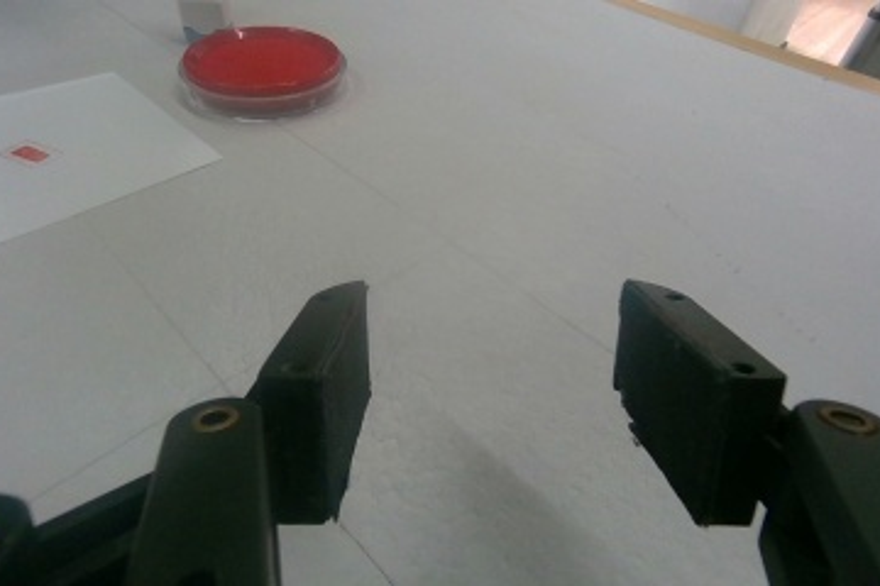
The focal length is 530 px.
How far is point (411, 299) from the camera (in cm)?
17.5
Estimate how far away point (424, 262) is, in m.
0.188
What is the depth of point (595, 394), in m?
0.154
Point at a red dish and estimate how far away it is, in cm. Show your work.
Pixel: (257, 69)
Endpoints: (182, 72), (341, 72)
Size in pixels = 341 - 182 = 159 px
Real size ≈ 7.3 cm
Depth = focal length * real size / size in pixels = 530 * 7.3 / 159 = 24.3 cm
